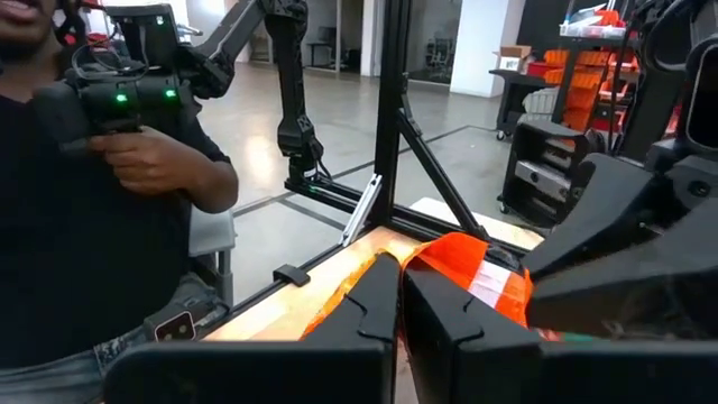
In this photo, of pixel (419, 228) and the person near (101, 225), the one closer to the camera is the person near (101, 225).
The depth of pixel (490, 128) is 4398 millimeters.
Checking pixel (316, 18) against pixel (14, 233), the farther from the camera turns out to be pixel (316, 18).
The depth of pixel (567, 291) is 113 millimeters.
Between pixel (636, 296) and pixel (439, 20), the lens is nearest to pixel (636, 296).
